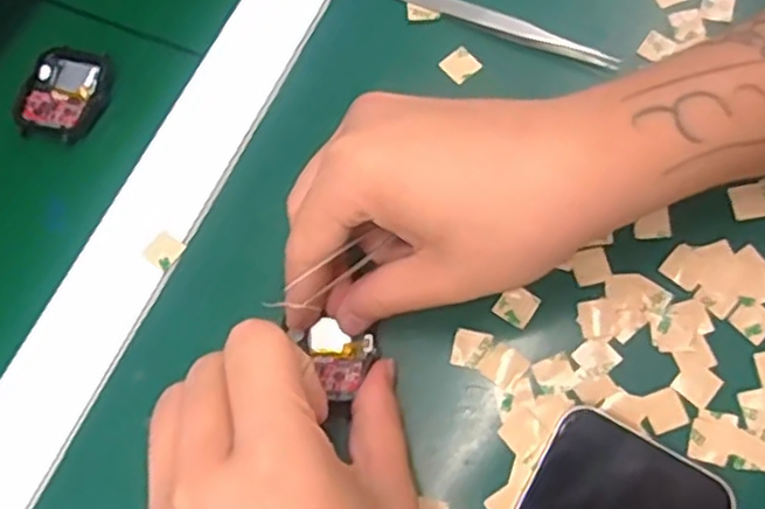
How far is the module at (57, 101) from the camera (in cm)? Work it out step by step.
Endpoints: (74, 49), (52, 138)
Physical size ≈ 4.3 cm
Size in pixels = √((74 - 52)² + (138 - 49)²) = 92 px
Focal length ≈ 770 px
Depth = focal length · physical size / size in pixels = 770 · 4.3 / 92 = 36.0 cm
